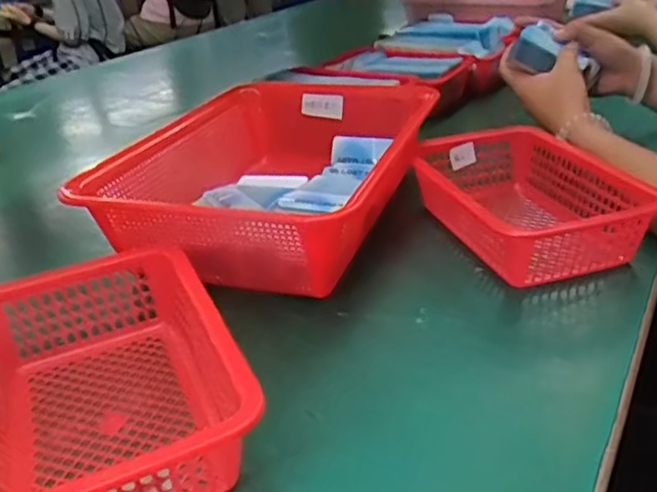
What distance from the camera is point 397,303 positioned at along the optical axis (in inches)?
19.74

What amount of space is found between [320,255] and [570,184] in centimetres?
29.1

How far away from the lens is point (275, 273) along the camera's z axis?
50.4 centimetres

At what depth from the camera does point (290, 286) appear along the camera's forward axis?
0.510 meters

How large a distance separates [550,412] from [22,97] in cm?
107.5

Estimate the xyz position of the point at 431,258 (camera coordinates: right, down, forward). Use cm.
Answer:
(9.4, 1.2, 57.3)

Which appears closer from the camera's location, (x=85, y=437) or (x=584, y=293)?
(x=85, y=437)

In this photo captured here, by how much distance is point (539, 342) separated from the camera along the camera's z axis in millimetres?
451

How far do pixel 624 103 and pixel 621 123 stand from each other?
0.032 m

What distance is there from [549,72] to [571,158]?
0.168 meters

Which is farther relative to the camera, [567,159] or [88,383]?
[567,159]

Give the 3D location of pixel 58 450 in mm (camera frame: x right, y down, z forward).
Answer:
(-163, 124, 387)

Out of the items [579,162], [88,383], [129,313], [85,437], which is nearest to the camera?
[85,437]

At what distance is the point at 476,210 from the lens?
492mm

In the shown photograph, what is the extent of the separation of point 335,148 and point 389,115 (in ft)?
0.259

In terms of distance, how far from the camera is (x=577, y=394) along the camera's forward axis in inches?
15.60

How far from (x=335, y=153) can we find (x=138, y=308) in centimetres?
36.5

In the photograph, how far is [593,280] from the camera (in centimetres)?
51.5

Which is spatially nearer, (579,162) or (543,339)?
(543,339)

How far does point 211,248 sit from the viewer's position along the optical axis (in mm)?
504

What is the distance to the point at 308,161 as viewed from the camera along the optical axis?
31.51 inches

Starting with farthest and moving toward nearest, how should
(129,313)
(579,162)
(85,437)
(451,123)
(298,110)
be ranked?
(451,123), (298,110), (579,162), (129,313), (85,437)

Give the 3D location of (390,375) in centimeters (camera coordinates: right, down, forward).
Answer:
(4.2, 8.7, 42.5)
